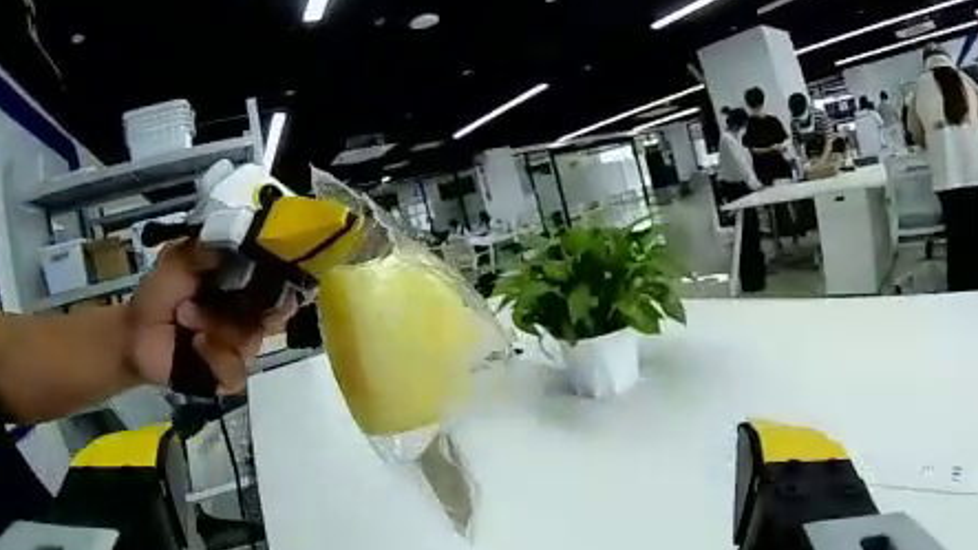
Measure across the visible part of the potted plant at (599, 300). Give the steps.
Physical size ≈ 25.9 cm
Opposite edges: (556, 339), (663, 243)
Apparent size = √((663 - 556)² + (339 - 243)²) = 144 px
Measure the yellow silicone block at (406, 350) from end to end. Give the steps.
Physical size ≈ 6.6 cm
Opposite edges: (384, 256), (424, 424)
Apparent size = √((424 - 384)² + (424 - 256)²) = 173 px
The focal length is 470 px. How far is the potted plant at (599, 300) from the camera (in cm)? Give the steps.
Distance = focal length · physical size / apparent size = 470 · 25.9 / 144 = 84.5 cm
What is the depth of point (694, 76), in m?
5.46
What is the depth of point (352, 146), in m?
5.67
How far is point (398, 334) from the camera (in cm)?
16.3
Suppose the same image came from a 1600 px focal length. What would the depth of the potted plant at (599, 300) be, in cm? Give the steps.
Distance = focal length · physical size / apparent size = 1600 · 25.9 / 144 = 287.8 cm
